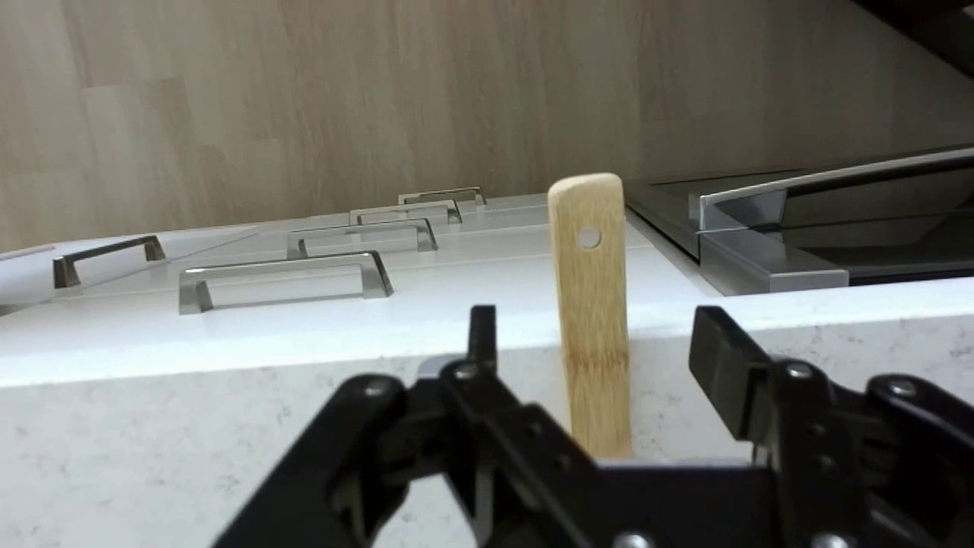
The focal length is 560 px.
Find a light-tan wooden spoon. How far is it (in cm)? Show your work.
Location: (594, 304)
Edge pixels: (559, 320), (627, 314)
Span in pixels = √((627 - 559)² + (320 - 314)²) = 68 px
True span ≈ 2.4 cm
Distance from the camera = focal length × true span / span in pixels = 560 × 2.4 / 68 = 19.8 cm
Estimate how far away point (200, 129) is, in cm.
118.5
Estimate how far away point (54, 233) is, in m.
1.266
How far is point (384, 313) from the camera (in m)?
0.340
